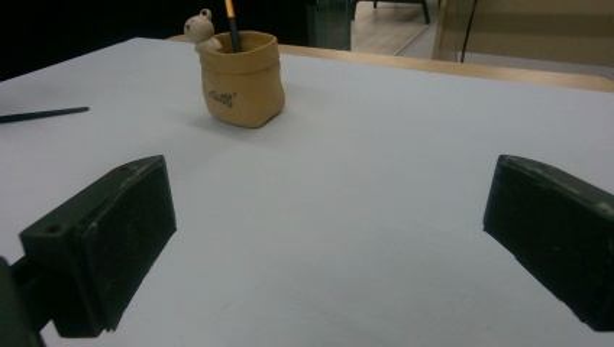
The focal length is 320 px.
Operator: The dark pencil @ 44,113 or the holder @ 242,80, which one's closer?
Robot: The holder is closest.
Operator: The point at 481,327 or the point at 438,55, which one's closer?
Robot: The point at 481,327 is closest.
Operator: The point at 409,288 or the point at 462,195, which one's closer?
Robot: The point at 409,288 is closest.
Operator: The point at 497,259 or the point at 338,158, which one's closer?
Robot: The point at 497,259 is closest.
Operator: I'm checking: the point at 551,93 further than 150 mm from the camera? (yes/no)
Robot: yes
Operator: Distance between the dark pencil @ 44,113 and the holder @ 242,80 please
A rough figure will do.
Robot: roughly 280 mm
